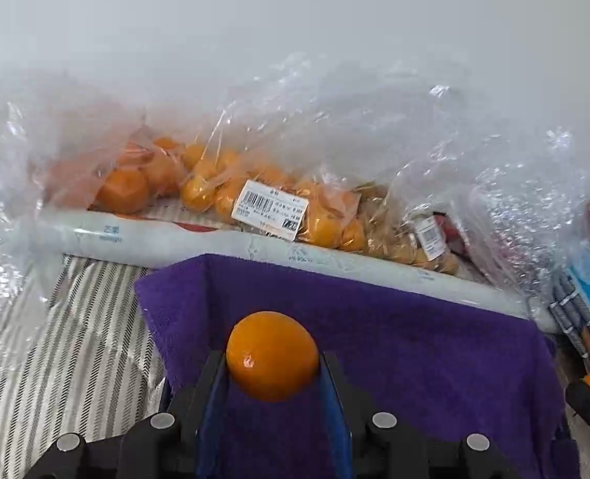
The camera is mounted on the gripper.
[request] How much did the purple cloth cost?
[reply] I can't tell what the purple cloth cost from this photo.
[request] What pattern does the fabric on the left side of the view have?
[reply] The fabric on the left has a striped pattern.
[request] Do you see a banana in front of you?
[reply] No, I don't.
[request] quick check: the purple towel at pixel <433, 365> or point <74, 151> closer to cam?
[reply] Point <74, 151>.
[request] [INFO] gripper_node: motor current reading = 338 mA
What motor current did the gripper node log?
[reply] The gripper node logged a motor current of 338 mA.
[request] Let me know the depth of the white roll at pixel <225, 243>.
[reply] 20.7 centimetres.
